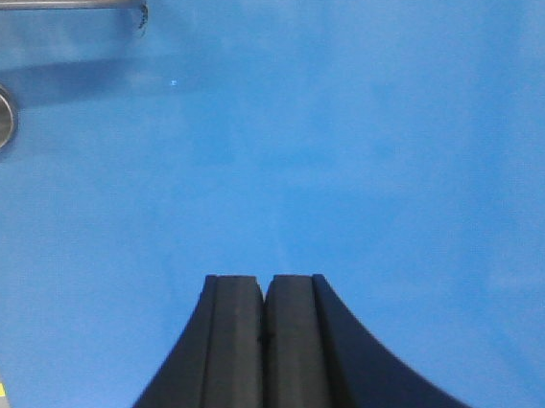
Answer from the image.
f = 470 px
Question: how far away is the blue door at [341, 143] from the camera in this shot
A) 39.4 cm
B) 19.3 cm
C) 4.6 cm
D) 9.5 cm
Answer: A

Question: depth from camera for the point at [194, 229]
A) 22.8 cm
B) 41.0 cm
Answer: B

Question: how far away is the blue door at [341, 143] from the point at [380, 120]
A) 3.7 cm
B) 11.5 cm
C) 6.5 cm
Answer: A

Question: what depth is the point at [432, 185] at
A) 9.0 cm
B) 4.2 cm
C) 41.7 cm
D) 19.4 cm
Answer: C

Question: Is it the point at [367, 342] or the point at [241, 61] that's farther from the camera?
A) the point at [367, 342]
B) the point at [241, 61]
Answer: B

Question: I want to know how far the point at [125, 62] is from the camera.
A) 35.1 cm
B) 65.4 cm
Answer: A

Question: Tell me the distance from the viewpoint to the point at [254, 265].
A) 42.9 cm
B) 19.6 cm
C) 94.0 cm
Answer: A

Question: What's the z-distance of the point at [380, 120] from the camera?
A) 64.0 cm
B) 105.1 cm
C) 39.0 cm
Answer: C

